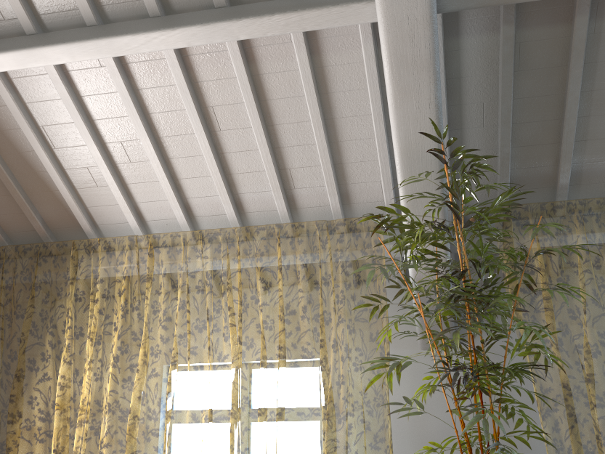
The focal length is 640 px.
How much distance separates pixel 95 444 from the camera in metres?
13.7

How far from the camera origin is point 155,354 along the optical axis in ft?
45.1

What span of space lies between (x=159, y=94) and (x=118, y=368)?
10641 millimetres

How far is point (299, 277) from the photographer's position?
11932 millimetres

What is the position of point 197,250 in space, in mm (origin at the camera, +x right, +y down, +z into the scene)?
(-2168, 486, 13451)

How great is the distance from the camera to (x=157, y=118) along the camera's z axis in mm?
4719

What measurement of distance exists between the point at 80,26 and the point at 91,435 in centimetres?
1152

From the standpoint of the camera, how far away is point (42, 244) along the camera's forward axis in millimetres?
14574

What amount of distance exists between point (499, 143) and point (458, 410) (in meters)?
2.05

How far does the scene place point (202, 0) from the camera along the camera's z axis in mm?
4053

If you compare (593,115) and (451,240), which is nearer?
(451,240)

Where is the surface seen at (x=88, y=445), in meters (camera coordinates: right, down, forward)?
(-4.50, 4.60, 13.57)

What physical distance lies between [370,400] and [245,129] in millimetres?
8086

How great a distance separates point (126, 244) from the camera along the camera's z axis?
12607 mm

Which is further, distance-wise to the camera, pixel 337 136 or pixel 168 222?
pixel 168 222

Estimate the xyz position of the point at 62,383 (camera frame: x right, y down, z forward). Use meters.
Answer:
(-8.14, 5.33, 22.02)

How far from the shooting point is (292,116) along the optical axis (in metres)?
4.59

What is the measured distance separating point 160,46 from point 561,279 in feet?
27.5

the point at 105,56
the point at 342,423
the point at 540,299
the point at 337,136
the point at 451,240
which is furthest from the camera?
the point at 342,423

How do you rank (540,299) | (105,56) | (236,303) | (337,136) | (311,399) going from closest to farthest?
(105,56) < (337,136) < (540,299) < (311,399) < (236,303)

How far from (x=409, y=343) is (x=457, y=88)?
2.26m

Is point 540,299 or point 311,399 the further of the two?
point 311,399

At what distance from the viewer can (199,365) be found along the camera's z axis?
44.0ft
